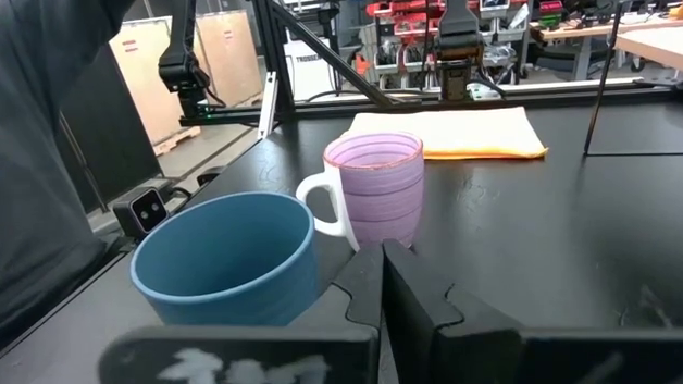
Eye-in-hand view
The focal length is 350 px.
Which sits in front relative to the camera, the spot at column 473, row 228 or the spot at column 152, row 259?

the spot at column 152, row 259

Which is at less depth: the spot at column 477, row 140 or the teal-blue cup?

the teal-blue cup

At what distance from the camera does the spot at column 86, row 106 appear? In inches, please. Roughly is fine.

84 inches

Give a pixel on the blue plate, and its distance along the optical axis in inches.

No blue plate in view, so I can't say.

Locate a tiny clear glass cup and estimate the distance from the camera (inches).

I can't see the tiny clear glass cup here.

